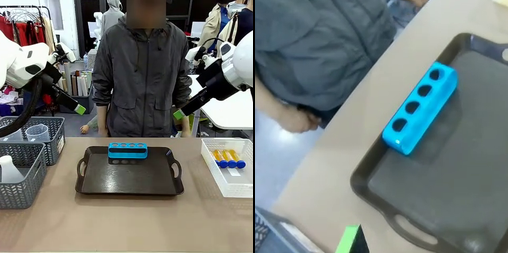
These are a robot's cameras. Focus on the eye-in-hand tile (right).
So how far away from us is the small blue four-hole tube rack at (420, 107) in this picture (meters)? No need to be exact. From the viewpoint of this photo, the small blue four-hole tube rack at (420, 107) is 0.48 meters away.
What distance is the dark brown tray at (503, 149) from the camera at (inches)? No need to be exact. Along the camera's viewing axis, the dark brown tray at (503, 149) is 19 inches out.
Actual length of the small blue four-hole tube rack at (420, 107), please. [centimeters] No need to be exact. The span of the small blue four-hole tube rack at (420, 107) along its longest direction is 17 centimeters.
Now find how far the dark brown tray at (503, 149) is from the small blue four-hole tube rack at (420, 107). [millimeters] In the real scene, the small blue four-hole tube rack at (420, 107) and the dark brown tray at (503, 149) are separated by 161 millimeters, point to point.
